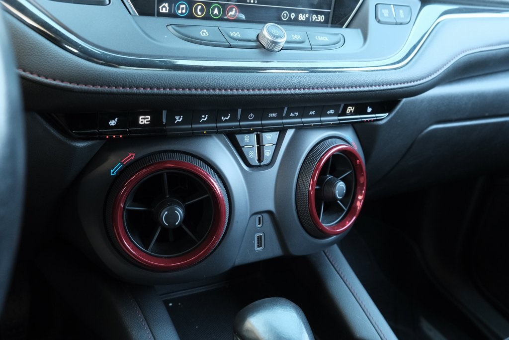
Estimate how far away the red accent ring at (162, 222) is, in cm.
37.1
